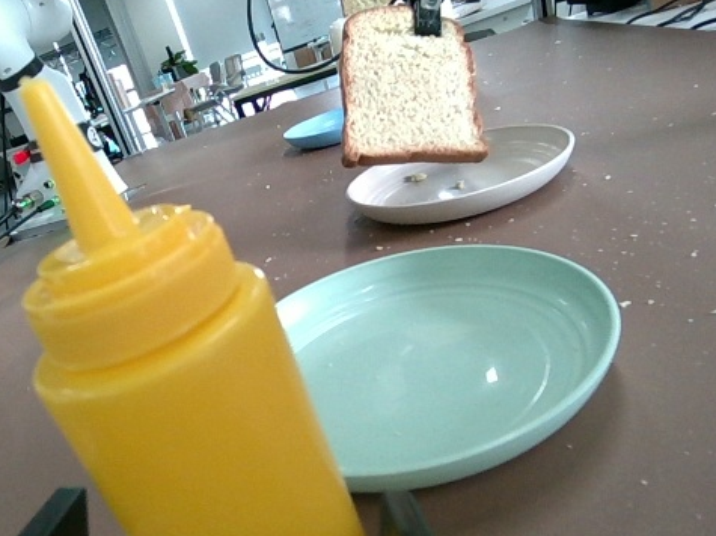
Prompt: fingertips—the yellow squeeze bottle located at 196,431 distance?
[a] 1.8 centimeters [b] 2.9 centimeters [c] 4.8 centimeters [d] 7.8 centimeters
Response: [d]

